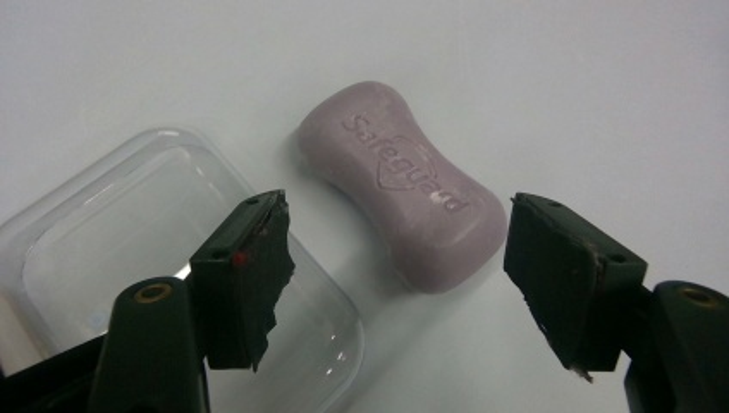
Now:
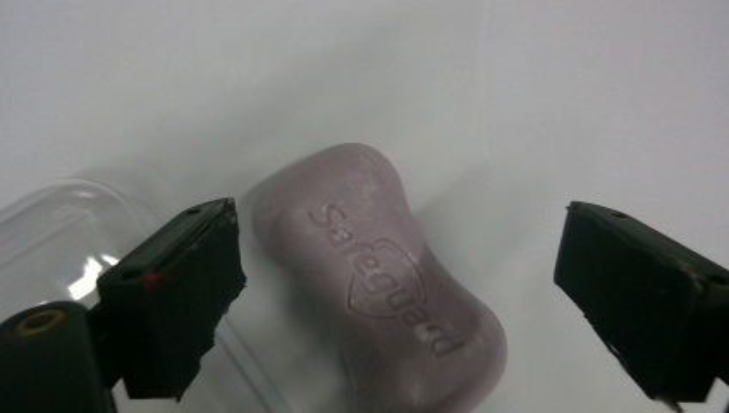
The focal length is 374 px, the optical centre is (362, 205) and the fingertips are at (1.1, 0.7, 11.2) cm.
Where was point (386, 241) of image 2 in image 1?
[401, 137]
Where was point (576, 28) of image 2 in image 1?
out of view
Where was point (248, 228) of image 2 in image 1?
[295, 145]
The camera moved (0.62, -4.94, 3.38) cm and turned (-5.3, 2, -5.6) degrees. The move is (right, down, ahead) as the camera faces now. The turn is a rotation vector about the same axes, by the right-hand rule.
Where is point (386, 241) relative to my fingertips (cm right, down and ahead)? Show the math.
Match in image 1: (401, 137)
Lens distortion: small
With the camera's turn undone = (401, 137) rotated by (5.3, -2, 5.6) degrees = (397, 104)
Disparity in y = 104 - 241 = -137 px
Pixels from centre = 104 - 205 = -101 px
Depth = (focal length · move down - pixels from centre · move ahead) / disparity = (374 · (-4.94) - (-101) · 3.38) / (-137) = (-1847.56 - (-341.38)) / (-137) = -1506.18 / (-137) = 11.0 cm
Right of the camera = (x - centre x) · depth / focal length = (386 - 362) · 11.0 / 374 = 0.7 cm
Down from the camera = (y - centre y) · depth / focal length = (241 - 205) · 11.0 / 374 = 1.1 cm
From the fingertips = (right, down, depth) - fingertips = (0.7, 1.1, 11.0) - (1.1, 0.7, 11.2) = (-0.4, 0.4, -0.2) cm
Between the fingers? yes
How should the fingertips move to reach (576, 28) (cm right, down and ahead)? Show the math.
Match in image 1: out of view, so can't triangulate
Depth by eye ≈ 17.7 cm
Right of the camera ≈ 10.3 cm
Down from the camera ≈ -8.5 cm
From the fingertips = (right, down, depth) - fingertips = (10.3, -8.5, 17.7) - (1.1, 0.7, 11.2) = (9.2, -9.2, 6.5) cm
Between the fingers? no
